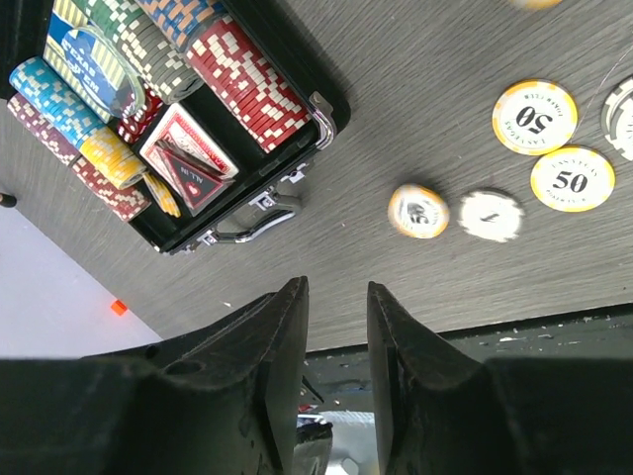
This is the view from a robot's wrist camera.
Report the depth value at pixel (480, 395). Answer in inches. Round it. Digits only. 2
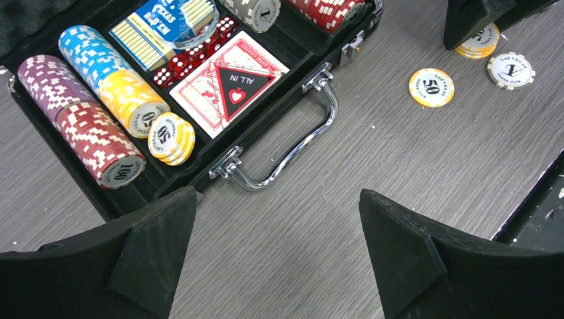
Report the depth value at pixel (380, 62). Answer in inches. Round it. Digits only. 11
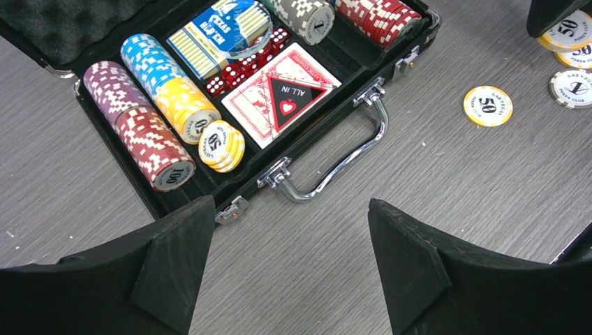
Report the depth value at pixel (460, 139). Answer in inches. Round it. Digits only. 10
